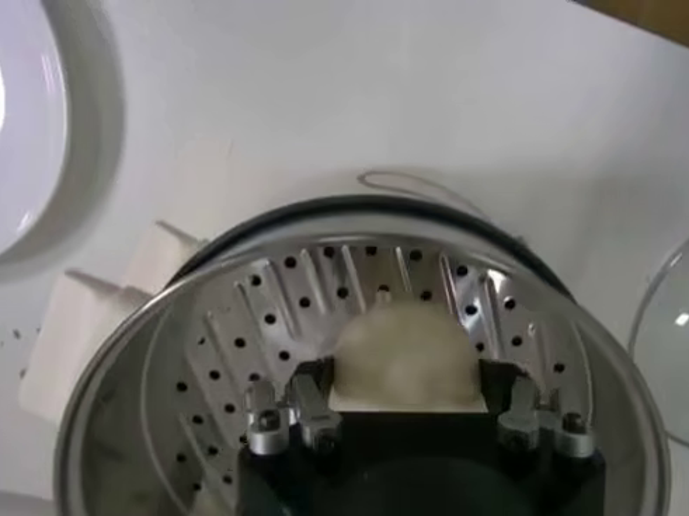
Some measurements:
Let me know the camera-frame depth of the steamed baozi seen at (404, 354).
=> 22.9cm
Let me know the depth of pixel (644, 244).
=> 39.4cm
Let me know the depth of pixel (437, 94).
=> 36.2cm
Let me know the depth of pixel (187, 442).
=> 30.4cm
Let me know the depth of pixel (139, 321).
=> 19.8cm
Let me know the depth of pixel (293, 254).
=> 25.8cm
